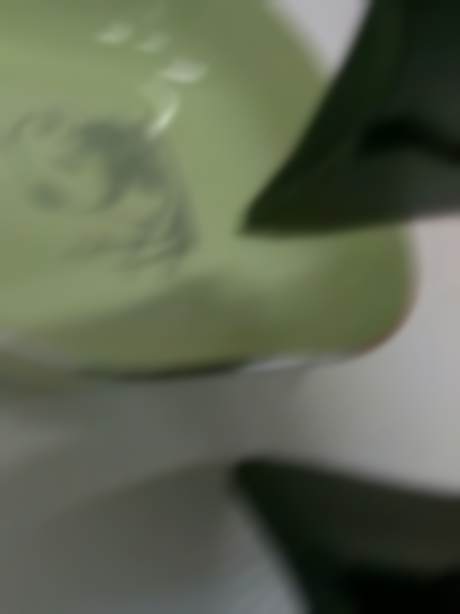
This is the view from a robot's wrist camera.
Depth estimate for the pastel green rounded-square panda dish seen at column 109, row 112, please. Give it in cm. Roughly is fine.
around 19 cm
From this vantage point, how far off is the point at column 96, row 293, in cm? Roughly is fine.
around 15 cm
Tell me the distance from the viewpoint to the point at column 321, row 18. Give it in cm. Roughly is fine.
around 31 cm
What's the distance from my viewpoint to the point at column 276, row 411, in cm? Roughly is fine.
around 17 cm
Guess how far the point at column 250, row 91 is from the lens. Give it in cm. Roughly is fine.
around 22 cm
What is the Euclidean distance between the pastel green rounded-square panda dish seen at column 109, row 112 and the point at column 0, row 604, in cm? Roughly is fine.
around 14 cm
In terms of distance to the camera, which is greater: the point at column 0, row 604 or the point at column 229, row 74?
the point at column 229, row 74
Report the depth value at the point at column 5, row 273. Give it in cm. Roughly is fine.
around 14 cm
